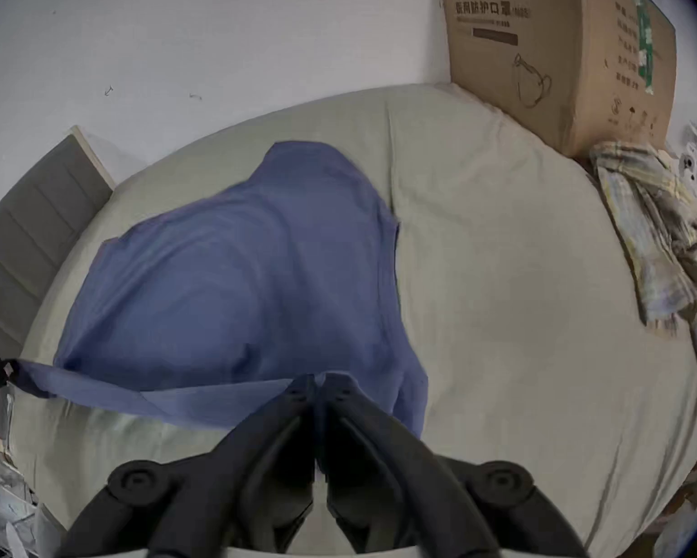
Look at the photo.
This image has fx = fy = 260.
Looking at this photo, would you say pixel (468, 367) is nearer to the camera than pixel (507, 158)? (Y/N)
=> Y.
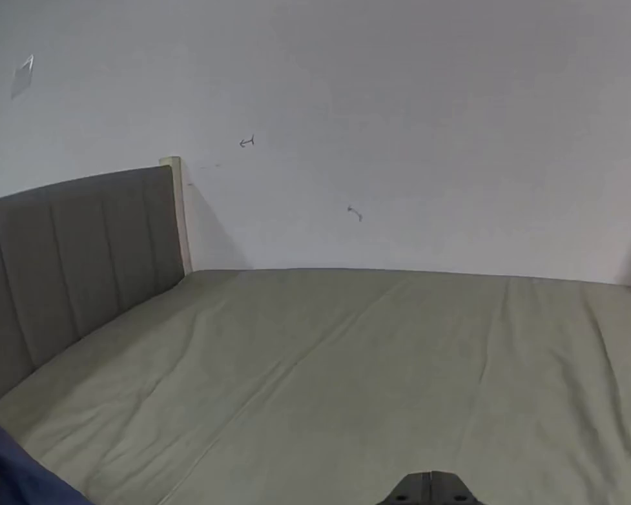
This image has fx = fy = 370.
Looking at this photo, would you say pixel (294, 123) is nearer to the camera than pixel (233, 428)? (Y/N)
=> N.
